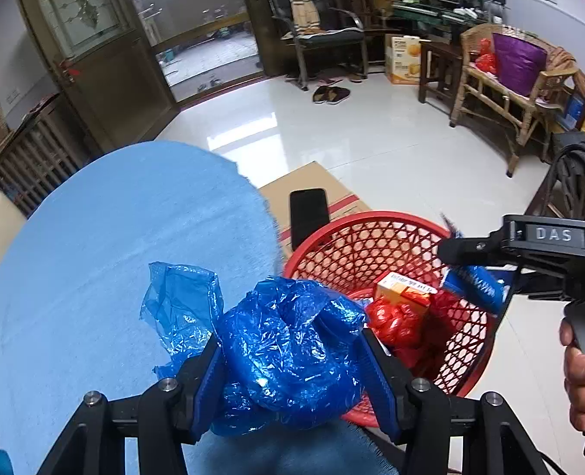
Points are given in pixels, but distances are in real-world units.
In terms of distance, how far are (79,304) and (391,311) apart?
39.1 centimetres

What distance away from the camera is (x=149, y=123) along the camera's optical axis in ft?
5.876

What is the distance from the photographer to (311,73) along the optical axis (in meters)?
2.056

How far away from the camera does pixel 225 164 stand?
13.96 inches

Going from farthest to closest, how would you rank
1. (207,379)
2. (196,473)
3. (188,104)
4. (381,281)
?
(188,104) → (381,281) → (196,473) → (207,379)

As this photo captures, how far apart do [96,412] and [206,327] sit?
0.065m

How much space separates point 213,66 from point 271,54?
1205 millimetres

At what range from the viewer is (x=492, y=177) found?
1037 mm

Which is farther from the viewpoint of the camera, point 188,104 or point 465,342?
point 188,104

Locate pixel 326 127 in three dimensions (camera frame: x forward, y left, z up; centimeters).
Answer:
(145.2, -19.5, 64.9)

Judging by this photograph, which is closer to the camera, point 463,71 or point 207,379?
point 207,379

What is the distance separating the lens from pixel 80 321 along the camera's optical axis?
233 millimetres

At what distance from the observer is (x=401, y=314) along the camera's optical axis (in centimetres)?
27.9

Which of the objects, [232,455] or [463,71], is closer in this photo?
[232,455]

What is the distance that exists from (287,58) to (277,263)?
2476mm

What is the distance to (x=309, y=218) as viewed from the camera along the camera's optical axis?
477 mm

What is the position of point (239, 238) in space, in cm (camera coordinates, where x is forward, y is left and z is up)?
(26.1, 5.3, 0.0)

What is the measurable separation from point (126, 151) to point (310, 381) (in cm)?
58.6

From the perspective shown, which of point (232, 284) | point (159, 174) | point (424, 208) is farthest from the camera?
point (424, 208)

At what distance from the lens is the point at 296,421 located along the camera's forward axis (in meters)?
0.080

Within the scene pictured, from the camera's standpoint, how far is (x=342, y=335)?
0.100m

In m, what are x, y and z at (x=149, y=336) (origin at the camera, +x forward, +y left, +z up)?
(0.210, 0.134, -0.090)

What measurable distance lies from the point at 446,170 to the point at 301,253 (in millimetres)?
1153
